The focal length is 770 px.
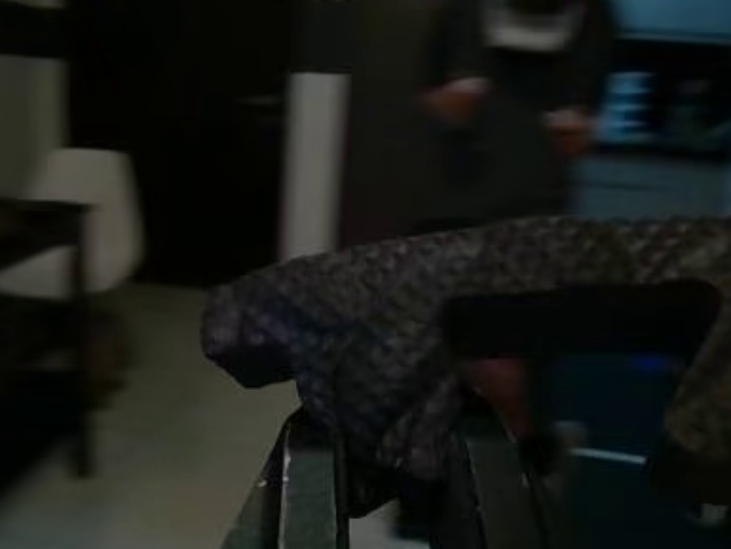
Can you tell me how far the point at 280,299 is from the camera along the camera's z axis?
107 millimetres

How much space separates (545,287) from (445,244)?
1.5 centimetres

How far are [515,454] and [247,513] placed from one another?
3.1cm

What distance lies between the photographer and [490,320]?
100 mm

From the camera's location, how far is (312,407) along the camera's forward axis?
0.097 m

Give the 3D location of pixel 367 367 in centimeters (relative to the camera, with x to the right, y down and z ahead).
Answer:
(0.0, 1.2, 9.7)

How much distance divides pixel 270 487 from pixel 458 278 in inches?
1.43

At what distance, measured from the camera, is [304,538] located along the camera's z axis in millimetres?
78

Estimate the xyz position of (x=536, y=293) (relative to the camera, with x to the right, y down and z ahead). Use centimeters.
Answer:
(2.2, 0.3, 10.0)

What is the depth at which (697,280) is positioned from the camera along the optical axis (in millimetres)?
99

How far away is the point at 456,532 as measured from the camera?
0.276 ft

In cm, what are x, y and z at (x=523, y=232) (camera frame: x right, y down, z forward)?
(2.1, -0.5, 10.6)

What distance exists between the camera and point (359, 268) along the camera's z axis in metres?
0.107

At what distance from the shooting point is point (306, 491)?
0.270ft

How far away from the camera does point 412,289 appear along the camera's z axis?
0.335 feet

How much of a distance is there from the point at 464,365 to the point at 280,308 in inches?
1.04
